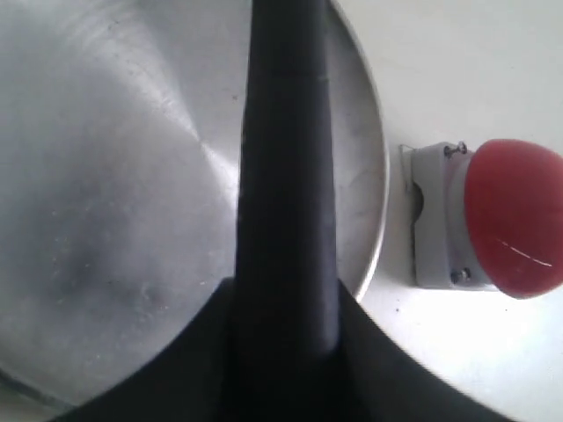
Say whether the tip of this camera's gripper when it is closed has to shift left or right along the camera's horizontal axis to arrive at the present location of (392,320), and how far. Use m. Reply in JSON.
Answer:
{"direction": "right", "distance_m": 0.060}

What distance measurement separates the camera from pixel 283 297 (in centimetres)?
7.6

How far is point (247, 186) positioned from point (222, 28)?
0.430 feet

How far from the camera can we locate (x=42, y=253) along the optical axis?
0.443 feet

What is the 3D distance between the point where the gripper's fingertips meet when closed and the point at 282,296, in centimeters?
4.5

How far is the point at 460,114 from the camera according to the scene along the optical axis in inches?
12.32

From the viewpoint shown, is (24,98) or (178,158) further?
(178,158)

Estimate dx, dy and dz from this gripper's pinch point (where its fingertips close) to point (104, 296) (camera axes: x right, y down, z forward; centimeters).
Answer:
(-6.0, 0.3, 2.6)

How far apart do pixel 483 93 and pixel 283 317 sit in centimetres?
32.1

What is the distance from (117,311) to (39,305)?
2.5 centimetres

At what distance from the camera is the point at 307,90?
85 millimetres

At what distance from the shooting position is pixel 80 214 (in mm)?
146

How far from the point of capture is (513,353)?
31.2 cm

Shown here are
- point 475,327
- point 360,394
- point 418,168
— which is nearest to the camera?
point 360,394

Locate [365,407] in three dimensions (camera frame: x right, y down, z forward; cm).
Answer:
(1.2, 3.0, 6.1)

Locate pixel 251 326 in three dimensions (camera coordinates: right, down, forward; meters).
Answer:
(-0.005, 0.024, 0.078)

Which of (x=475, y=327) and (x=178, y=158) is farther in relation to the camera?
(x=475, y=327)

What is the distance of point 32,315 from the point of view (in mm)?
126

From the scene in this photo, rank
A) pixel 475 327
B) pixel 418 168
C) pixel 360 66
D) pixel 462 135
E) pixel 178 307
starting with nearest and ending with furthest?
pixel 178 307 → pixel 360 66 → pixel 418 168 → pixel 475 327 → pixel 462 135

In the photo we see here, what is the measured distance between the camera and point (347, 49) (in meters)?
0.223

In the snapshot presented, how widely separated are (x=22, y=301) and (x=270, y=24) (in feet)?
0.342

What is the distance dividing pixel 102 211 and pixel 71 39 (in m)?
0.061

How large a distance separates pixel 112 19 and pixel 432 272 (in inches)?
7.89

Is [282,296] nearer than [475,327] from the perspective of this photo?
Yes

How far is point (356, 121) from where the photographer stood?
0.225 m

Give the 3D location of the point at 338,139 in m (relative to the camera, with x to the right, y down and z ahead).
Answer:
(0.030, -0.027, 0.222)

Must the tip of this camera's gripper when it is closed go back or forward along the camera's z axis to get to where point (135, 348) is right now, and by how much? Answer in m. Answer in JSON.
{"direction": "forward", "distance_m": 0.026}
